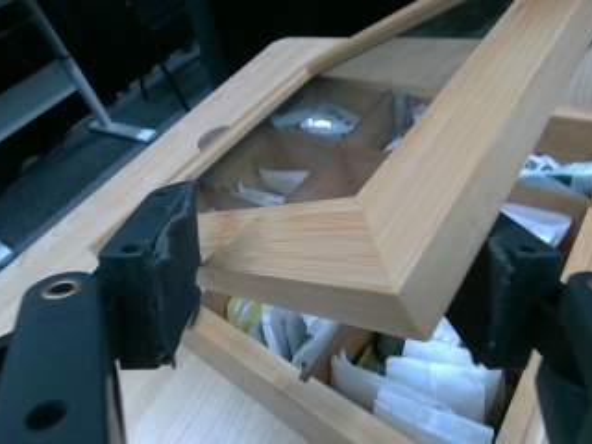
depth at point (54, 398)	0.046m
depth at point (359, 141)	0.279m
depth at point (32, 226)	1.582m
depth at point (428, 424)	0.144m
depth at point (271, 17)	1.330m
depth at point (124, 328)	0.075m
